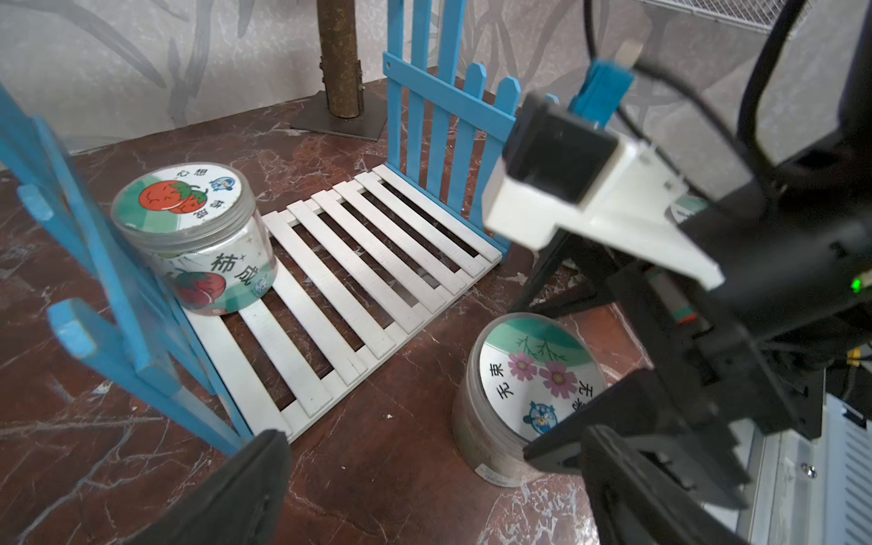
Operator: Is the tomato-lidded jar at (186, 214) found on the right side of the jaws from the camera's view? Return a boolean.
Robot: False
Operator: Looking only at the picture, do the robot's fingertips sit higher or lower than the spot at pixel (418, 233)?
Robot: The robot's fingertips are lower in the picture.
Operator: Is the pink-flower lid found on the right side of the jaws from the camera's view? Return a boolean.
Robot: True
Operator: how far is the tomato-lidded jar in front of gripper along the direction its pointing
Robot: Along the tool axis, the tomato-lidded jar sits beyond the tool tip by 0.140 metres.
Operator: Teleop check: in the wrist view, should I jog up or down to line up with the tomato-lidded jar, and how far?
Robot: Looking through the wrist camera, the vertical separation between the gripper's forward line and the tomato-lidded jar is 0.026 metres up.
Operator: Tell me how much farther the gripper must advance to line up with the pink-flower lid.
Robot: Only counting the approach direction, the pink-flower lid is forward of the fingertip plane by 0.079 metres.
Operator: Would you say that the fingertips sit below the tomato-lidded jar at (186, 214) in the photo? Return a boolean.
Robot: True.
